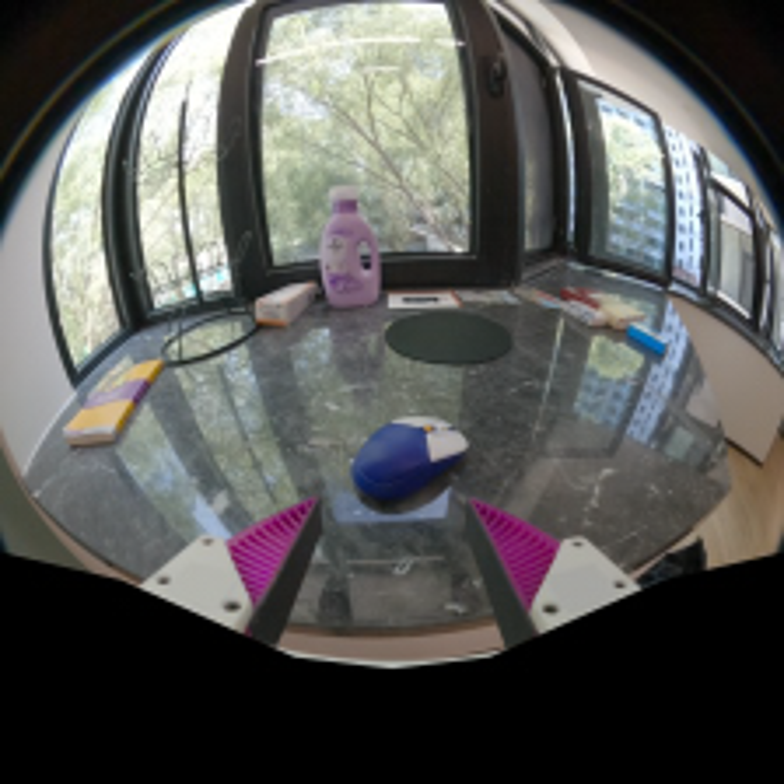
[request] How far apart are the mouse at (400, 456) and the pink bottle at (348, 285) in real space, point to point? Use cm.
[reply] roughly 48.4 cm
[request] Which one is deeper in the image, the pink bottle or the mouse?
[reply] the pink bottle
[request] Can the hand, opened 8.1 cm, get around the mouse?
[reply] yes
